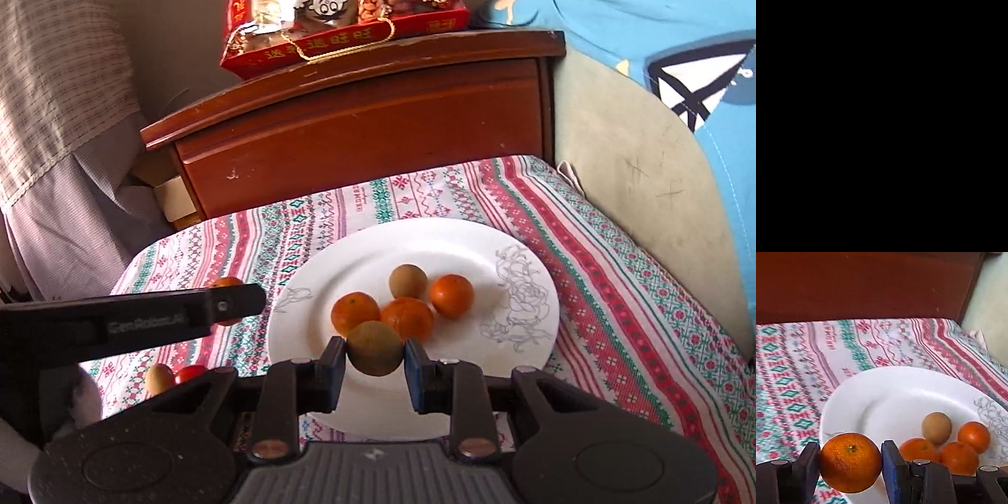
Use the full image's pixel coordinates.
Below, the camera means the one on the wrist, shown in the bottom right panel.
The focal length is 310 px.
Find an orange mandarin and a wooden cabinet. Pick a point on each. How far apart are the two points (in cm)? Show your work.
Orange mandarin: at (850, 461), depth ≈ 13.9 cm
Wooden cabinet: at (803, 271), depth ≈ 31.0 cm
Difference across the image ≈ 15.7 cm
Depth difference = 31.0 − 13.9 = 17.1 cm
Distance = √(difference across the image² + depth difference²) = √(15.7² + 17.1²) = 23.2 cm
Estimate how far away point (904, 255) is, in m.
0.35
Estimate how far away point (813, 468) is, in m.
0.12
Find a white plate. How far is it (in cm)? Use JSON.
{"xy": [877, 395], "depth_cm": 28.9}
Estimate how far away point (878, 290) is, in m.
0.37
